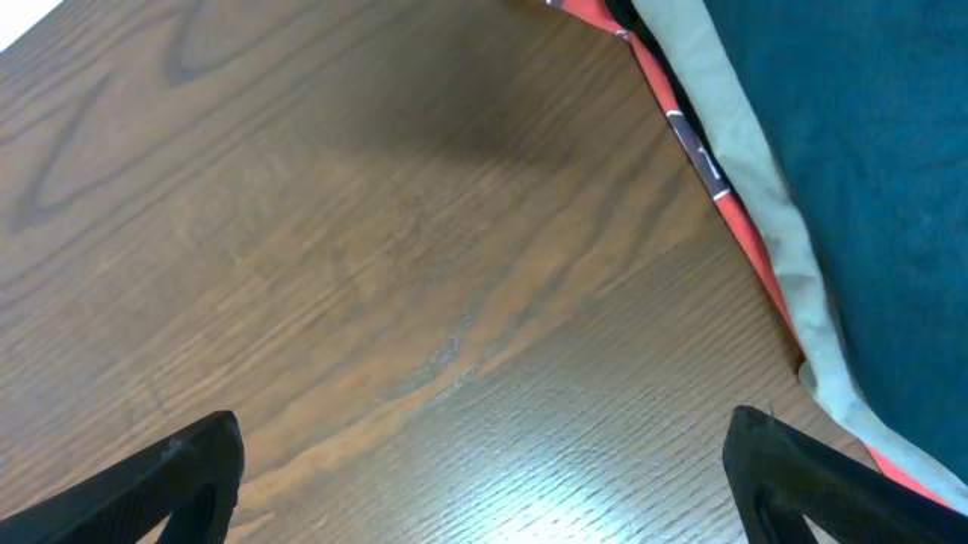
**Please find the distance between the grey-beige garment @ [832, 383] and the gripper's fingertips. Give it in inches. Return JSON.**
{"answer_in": 8}

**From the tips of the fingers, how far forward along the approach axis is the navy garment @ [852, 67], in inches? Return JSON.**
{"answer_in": 5}

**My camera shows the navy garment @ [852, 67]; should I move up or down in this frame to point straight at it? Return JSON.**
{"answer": "up"}

